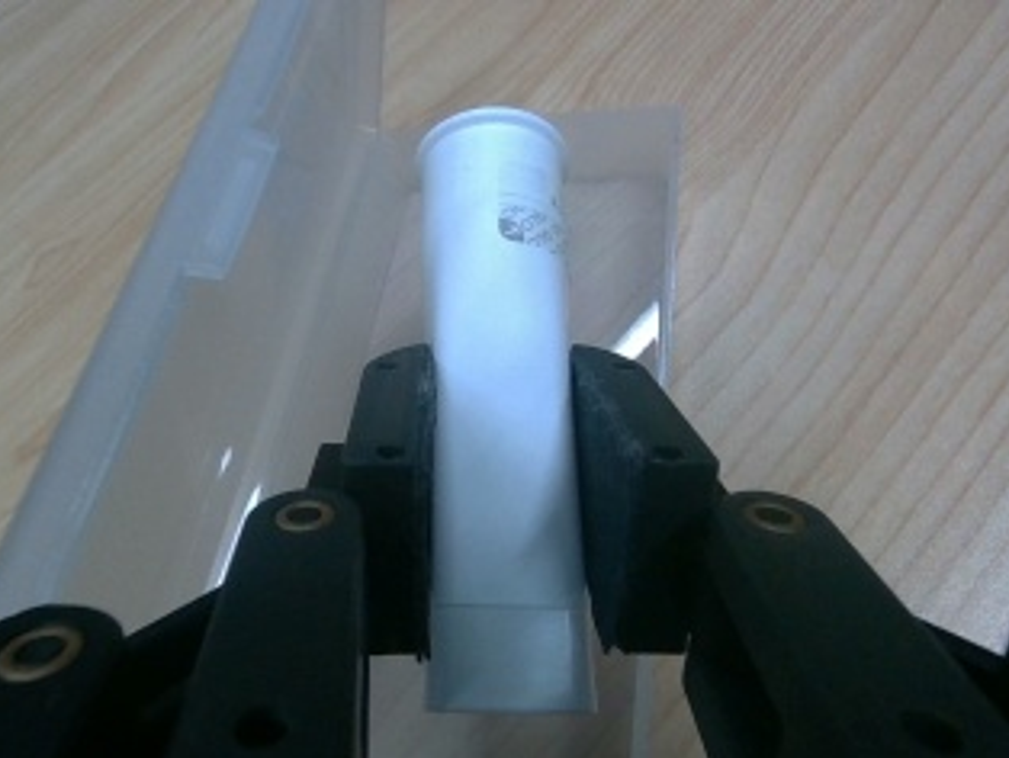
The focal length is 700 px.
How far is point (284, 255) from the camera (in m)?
0.129
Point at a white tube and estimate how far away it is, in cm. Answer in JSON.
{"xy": [493, 370], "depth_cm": 9.7}
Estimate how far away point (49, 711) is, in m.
0.052
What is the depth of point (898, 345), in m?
0.133
